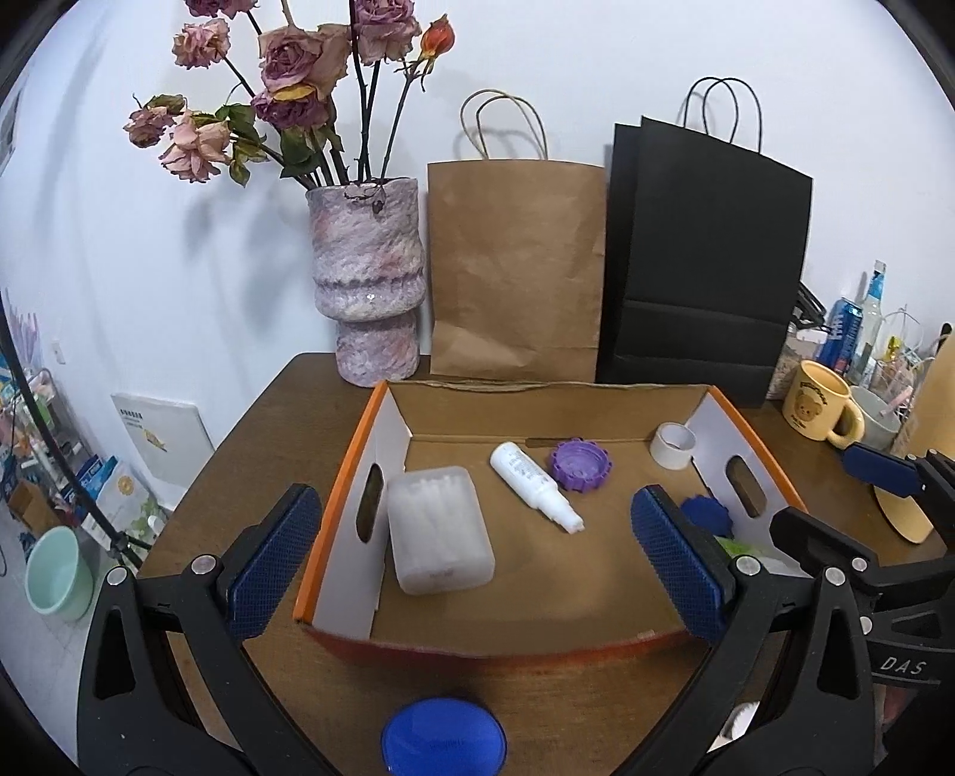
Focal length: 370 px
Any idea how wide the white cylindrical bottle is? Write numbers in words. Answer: Three centimetres.
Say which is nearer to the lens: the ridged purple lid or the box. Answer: The box.
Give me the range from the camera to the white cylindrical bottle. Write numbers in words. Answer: Twenty-seven centimetres.
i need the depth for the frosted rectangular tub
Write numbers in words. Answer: Twenty-two centimetres.
